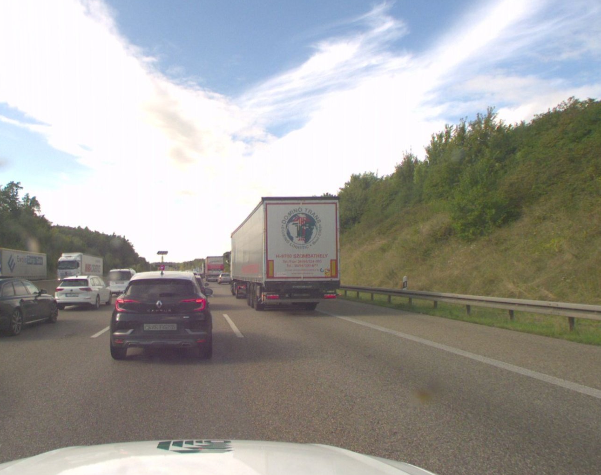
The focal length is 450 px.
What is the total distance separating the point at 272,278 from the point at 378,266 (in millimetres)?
22587

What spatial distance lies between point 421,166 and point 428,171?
7.08 ft

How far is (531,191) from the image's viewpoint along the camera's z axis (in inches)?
1189

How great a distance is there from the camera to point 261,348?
29.0 feet

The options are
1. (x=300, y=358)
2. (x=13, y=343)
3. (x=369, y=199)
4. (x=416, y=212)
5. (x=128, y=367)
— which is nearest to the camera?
(x=128, y=367)

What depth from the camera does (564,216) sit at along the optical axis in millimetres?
24781

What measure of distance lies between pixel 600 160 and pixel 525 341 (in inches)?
785

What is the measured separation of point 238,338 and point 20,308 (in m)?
5.22

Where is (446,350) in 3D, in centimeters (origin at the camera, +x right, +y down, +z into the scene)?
(257, 212, 926)

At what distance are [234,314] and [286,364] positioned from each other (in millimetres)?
9118

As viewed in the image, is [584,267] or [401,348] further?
[584,267]

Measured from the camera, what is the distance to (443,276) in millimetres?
25620

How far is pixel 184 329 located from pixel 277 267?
27.2ft

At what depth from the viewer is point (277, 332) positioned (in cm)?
1128

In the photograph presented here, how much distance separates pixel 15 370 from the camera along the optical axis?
6086 mm

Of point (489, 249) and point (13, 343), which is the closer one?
point (13, 343)

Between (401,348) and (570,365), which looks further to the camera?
(401,348)

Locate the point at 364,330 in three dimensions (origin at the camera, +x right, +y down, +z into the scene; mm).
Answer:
(1462, 2352, 12094)

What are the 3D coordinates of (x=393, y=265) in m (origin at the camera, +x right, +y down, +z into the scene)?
(5.88, 2.02, 33.60)

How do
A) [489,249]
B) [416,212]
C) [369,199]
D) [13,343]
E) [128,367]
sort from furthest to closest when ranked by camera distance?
[369,199], [416,212], [489,249], [13,343], [128,367]

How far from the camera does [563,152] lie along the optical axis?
30071mm

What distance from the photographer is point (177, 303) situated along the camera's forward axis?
7.05m

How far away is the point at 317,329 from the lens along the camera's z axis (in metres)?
12.1
